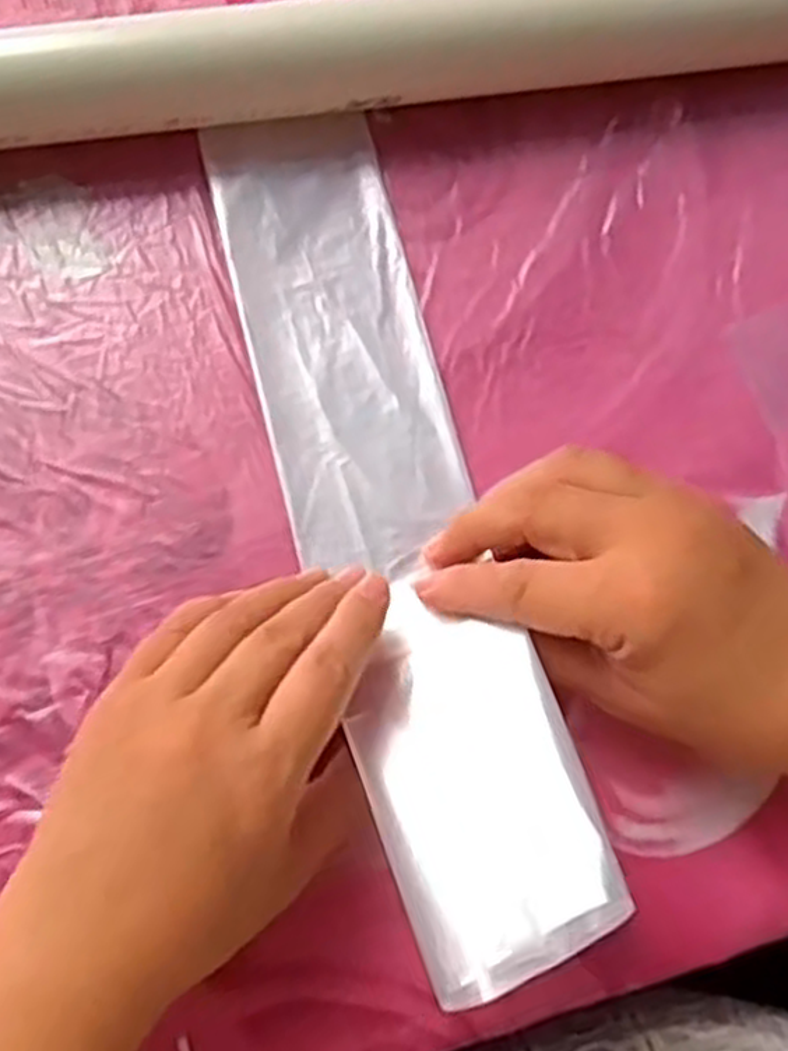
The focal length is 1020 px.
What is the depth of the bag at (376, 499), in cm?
32.8
